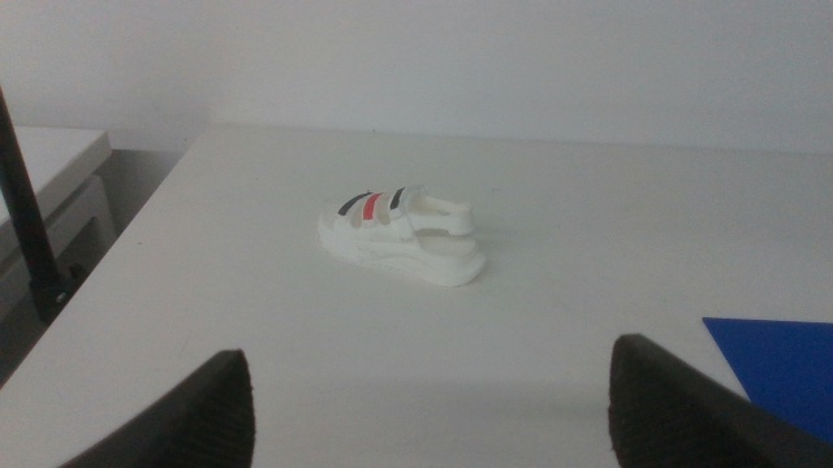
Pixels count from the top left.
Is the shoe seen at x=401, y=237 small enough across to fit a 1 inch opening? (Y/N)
N
